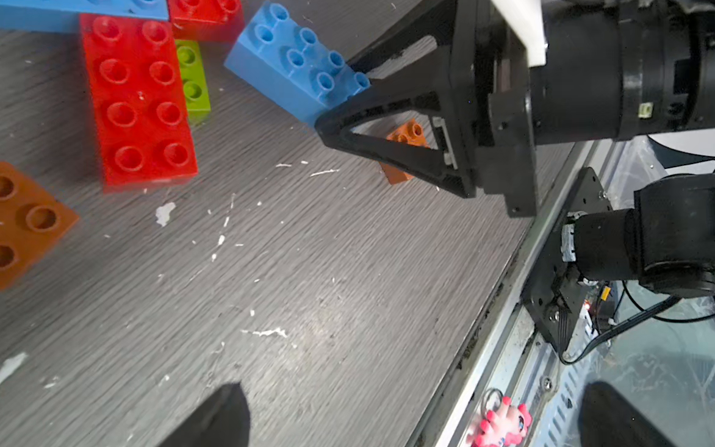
Would you say pixel (4, 37) or the desk @ (317, 332) is farther from the camera?
Answer:
The desk @ (317, 332).
Could you tell me how far apart pixel (478, 395) and the desk @ (317, 332) really are?
Answer:
5.9 inches.
Estimate the camera's range to pixel (174, 345).
Answer:
8.1 inches.
Pixel (477, 93) to pixel (64, 170), how far?
Answer:
6.9 inches.
Work out how far pixel (479, 364) is from the camera's viewpoint.
Answer:
12.6 inches.
Work out how far pixel (660, 246) is from the camera's viewpoint.
Answer:
11.9 inches.
Work out how far pixel (64, 170) is from the camera's viewpoint.
Answer:
7.4 inches.
What depth would a depth sensor at the camera report for pixel (477, 93)?
Answer:
5.6 inches.
